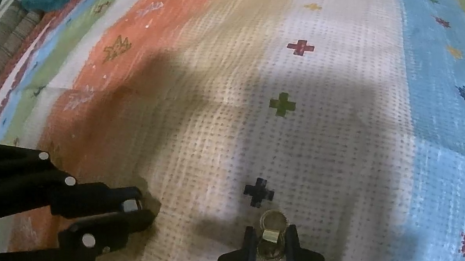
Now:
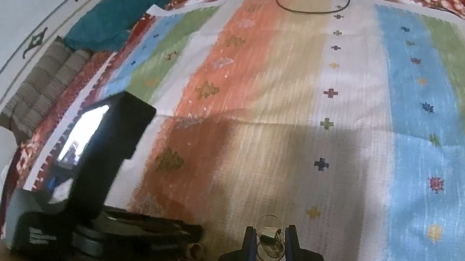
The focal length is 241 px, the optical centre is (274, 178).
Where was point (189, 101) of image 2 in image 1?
[93, 66]
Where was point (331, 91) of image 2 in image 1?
[301, 45]
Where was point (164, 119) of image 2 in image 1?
[59, 94]
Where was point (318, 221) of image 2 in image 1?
out of view
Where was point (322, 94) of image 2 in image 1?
[283, 48]
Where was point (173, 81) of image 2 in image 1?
[88, 40]
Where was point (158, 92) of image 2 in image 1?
[70, 56]
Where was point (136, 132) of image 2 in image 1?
moved
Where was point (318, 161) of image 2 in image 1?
[251, 184]
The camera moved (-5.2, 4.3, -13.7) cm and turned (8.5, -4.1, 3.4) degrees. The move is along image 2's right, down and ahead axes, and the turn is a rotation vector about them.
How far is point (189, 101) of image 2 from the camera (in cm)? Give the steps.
Match in image 1: (93, 66)
Lens distortion: too large to triangulate
Depth ≈ 34.3 cm
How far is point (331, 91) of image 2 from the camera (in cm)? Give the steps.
Match in image 1: (301, 45)
Lens distortion: too large to triangulate
Depth ≈ 31.0 cm
